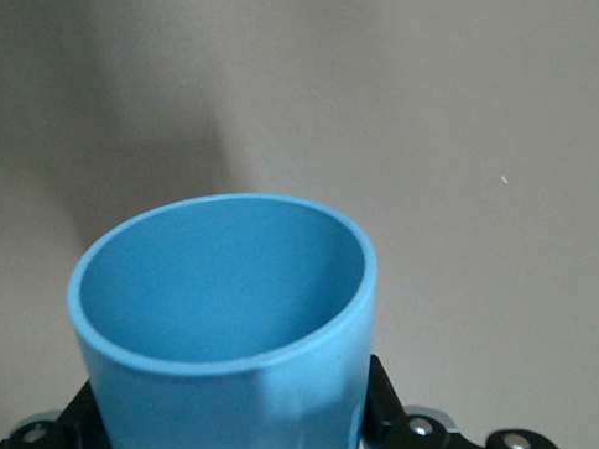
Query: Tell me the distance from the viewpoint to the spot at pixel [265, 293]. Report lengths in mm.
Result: It's roughly 168 millimeters from the lens.
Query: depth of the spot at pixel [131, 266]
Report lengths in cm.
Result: About 14.4 centimeters from the camera.
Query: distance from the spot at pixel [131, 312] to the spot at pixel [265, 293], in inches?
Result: That's roughly 1.8 inches.
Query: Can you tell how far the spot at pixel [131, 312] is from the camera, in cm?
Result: The spot at pixel [131, 312] sits about 14.5 centimeters away.
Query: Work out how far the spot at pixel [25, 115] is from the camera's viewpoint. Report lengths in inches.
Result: Estimated at 8.2 inches.
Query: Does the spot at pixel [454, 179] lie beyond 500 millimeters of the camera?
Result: no
